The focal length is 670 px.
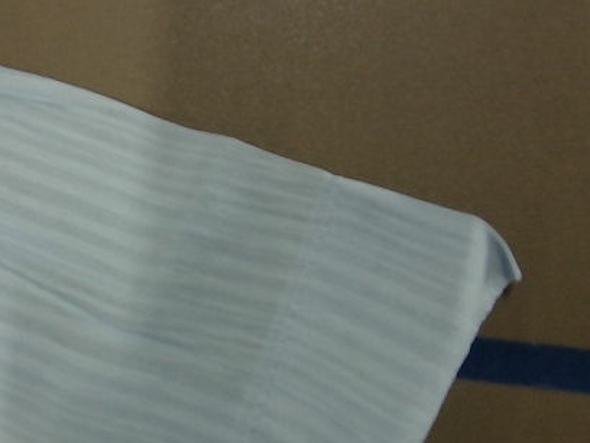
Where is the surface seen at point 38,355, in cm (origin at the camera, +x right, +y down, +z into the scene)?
(-5.9, 3.1, 14.7)

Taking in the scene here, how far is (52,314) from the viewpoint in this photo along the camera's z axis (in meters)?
0.148

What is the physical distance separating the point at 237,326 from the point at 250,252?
17mm

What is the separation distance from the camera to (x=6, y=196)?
15.0cm

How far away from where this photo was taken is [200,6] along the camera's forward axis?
0.508 feet

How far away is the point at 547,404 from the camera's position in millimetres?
153

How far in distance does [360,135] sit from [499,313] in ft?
0.165

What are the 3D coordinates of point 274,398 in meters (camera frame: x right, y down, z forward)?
(-0.005, 0.039, 0.147)

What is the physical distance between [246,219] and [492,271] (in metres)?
0.055

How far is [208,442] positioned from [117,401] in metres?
0.022

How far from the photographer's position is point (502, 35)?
157 millimetres

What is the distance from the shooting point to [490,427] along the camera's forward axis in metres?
0.152

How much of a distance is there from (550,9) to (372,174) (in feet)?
0.179

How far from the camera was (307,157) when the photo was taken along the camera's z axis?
0.154 meters

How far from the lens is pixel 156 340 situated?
0.485 feet

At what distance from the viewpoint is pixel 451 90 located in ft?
0.512

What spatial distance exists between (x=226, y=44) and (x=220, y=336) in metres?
0.067

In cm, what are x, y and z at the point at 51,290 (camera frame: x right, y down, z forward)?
(-5.6, 1.6, 14.9)
